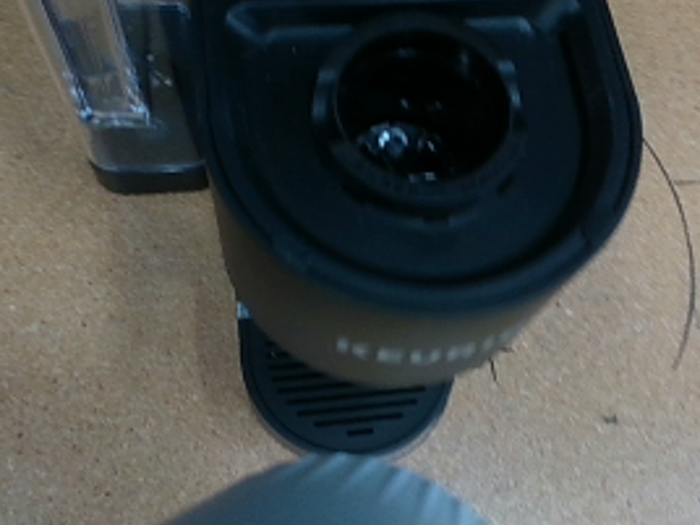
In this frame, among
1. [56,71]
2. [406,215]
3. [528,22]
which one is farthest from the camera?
[56,71]

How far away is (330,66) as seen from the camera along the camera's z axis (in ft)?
0.706

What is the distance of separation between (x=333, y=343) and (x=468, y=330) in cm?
4.1

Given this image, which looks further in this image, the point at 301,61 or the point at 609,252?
the point at 609,252

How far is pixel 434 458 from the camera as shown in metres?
0.449

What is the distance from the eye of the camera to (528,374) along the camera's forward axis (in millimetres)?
471

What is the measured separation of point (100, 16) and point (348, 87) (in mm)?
106

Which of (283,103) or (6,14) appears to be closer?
(283,103)

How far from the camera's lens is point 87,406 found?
44.4 centimetres

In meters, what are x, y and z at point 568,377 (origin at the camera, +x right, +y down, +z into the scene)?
(0.129, 0.068, 0.472)

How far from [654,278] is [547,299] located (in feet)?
1.054

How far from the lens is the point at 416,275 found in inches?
8.01

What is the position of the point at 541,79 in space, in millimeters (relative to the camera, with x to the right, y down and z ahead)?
(56, -53, 231)

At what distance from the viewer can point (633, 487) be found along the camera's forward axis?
45.2 centimetres

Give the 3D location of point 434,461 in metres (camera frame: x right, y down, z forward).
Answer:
(0.048, 0.111, 0.449)

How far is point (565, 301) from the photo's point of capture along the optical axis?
49.0cm

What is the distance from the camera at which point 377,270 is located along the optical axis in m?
0.202

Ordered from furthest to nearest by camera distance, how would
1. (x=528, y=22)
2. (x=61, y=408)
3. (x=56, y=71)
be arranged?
(x=61, y=408), (x=56, y=71), (x=528, y=22)

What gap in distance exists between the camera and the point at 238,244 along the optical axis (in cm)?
21.0

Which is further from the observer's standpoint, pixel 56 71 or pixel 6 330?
pixel 6 330

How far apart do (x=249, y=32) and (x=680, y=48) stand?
1.457 ft

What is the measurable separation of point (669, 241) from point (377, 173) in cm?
36.4

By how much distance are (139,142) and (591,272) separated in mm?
284
